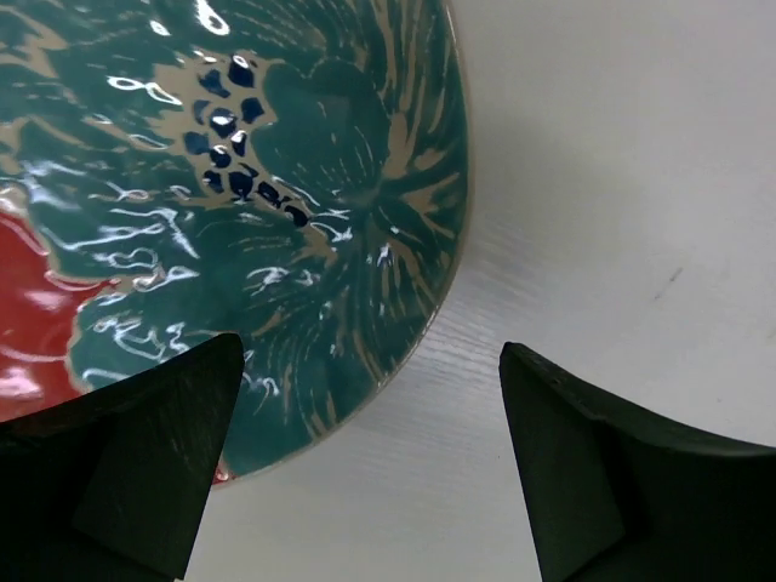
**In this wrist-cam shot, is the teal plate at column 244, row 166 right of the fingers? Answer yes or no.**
No.

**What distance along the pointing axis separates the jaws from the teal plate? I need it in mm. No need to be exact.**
Along where the gripper points, the separation between its tips and the teal plate is 27 mm.

